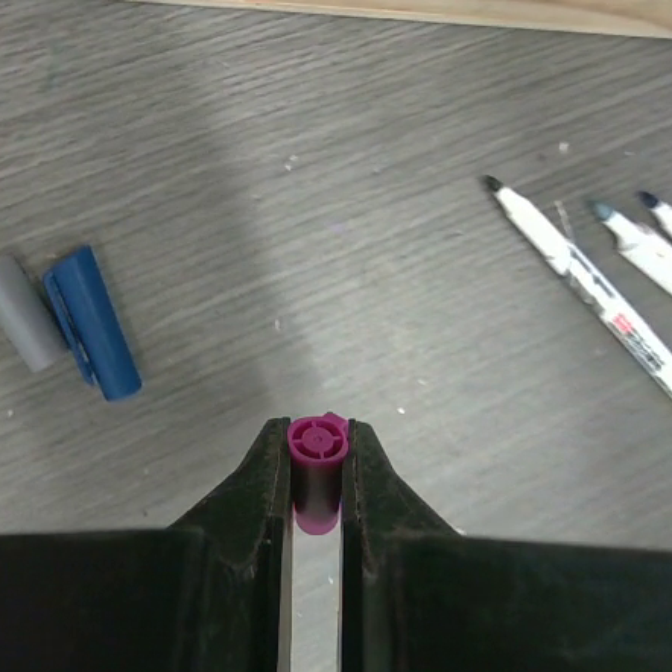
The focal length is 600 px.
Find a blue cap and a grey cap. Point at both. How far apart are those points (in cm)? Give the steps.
Blue cap: at (75, 288), depth ≈ 15.6 cm
Grey cap: at (2, 282), depth ≈ 15.1 cm
Difference across the image ≈ 1.7 cm
Depth difference = 15.6 − 15.1 = 0.5 cm
Straight-line distance = √(difference across the image² + depth difference²) = √(1.7² + 0.5²) = 1.8 cm
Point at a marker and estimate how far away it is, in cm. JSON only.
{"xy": [561, 254], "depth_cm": 19.6}
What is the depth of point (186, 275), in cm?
17.3
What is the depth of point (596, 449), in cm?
22.4
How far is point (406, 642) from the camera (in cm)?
3.5
